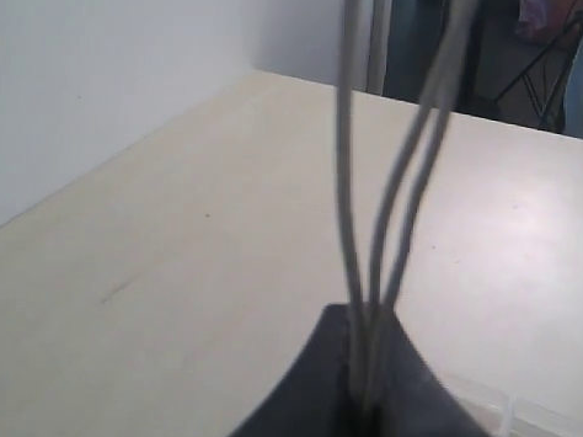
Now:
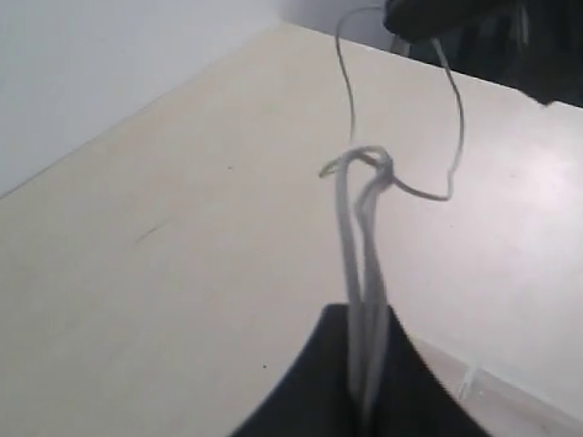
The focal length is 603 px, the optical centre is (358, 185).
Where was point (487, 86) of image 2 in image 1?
[474, 121]
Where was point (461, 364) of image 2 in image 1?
[495, 413]
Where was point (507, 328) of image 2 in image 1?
[536, 368]
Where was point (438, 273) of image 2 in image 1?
[451, 313]
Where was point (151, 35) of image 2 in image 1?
[118, 80]
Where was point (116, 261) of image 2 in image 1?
[82, 324]
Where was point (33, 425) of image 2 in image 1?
out of view
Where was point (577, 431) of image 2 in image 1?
out of view
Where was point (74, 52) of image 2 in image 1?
[32, 97]
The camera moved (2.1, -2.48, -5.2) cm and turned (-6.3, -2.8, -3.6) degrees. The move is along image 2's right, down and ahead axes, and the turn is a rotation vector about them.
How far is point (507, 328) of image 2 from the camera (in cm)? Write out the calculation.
Same point in image 1: (536, 368)
Lens distortion: small
Without the rotation = (536, 368) rotated by (6.3, 2.8, 3.6) degrees = (553, 311)
Parallax in x = 553 - 507 = 46 px
Pixels from centre = 553 - 358 = 195 px
Depth = (focal length · move right - pixels from centre · move ahead) / parallax = (603 · 2.1 - 195 · (-5.2)) / 46 = (1266.3 - (-1014)) / 46 = 2280.3 / 46 = 49.6 cm
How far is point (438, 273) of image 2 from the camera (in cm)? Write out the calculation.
Same point in image 1: (451, 313)
Lens distortion: small
Without the rotation = (451, 313) rotated by (6.3, 2.8, 3.6) degrees = (473, 252)
Parallax in x = 473 - 438 = 35 px
Pixels from centre = 473 - 358 = 115 px
Depth = (focal length · move right - pixels from centre · move ahead) / parallax = (603 · 2.1 - 115 · (-5.2)) / 35 = (1266.3 - (-598)) / 35 = 1864.3 / 35 = 53.3 cm
